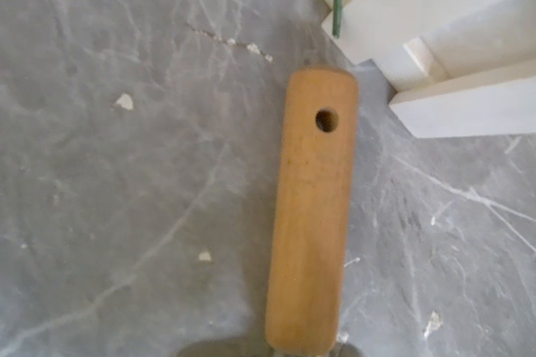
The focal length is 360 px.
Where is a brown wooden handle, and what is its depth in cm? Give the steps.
Location: (320, 115)
Opposite edges: (276, 208), (347, 214)
Size in pixels = √((347 - 276)² + (214 - 208)²) = 71 px
True size ≈ 2.2 cm
Distance = focal length · true size / size in pixels = 360 · 2.2 / 71 = 11.2 cm
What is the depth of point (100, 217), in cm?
10.3
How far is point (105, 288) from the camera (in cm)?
10.5
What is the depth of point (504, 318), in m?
0.17
